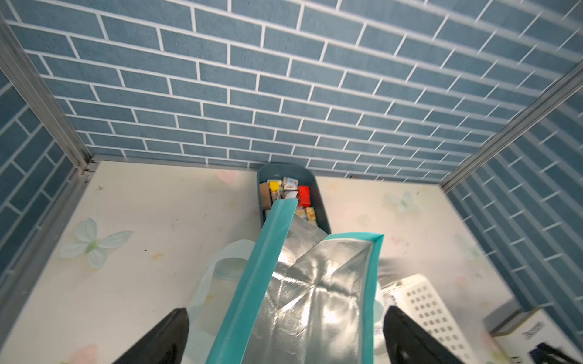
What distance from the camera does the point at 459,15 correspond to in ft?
1.31

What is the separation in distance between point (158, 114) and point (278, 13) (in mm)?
343

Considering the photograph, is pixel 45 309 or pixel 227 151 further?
pixel 227 151

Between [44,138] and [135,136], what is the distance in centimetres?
16.2

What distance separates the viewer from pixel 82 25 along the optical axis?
0.35 meters

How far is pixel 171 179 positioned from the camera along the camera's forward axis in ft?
1.78

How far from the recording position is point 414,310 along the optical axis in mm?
446

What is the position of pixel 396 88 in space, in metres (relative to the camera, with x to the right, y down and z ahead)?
(0.274, -0.244, 0.498)

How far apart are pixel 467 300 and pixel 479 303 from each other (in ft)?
0.12

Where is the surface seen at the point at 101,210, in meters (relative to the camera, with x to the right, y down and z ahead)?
(-0.415, 0.031, 0.461)

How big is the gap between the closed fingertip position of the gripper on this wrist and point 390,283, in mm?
519

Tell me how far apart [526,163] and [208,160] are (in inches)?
37.33

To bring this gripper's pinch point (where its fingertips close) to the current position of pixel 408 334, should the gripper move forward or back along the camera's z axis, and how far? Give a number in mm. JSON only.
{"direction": "back", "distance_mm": 22}

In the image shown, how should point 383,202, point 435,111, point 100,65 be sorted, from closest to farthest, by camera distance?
point 100,65, point 435,111, point 383,202

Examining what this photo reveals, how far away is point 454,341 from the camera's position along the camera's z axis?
0.38 metres

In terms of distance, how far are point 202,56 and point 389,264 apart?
63.5cm

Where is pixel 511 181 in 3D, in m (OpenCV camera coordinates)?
(0.708, -0.042, 0.636)

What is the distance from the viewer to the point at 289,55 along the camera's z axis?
409mm

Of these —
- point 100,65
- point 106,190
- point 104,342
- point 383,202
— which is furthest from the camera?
point 383,202

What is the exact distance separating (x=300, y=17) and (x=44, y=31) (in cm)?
44.3

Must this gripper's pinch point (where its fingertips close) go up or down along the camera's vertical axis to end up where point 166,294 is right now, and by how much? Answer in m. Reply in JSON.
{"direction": "down", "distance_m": 0.130}

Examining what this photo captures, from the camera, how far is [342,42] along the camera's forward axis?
402mm

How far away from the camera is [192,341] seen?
342 mm

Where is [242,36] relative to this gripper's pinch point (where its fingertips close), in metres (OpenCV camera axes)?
(-0.079, -0.325, 0.282)

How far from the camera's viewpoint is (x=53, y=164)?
0.47 metres

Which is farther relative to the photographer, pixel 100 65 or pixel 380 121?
pixel 380 121
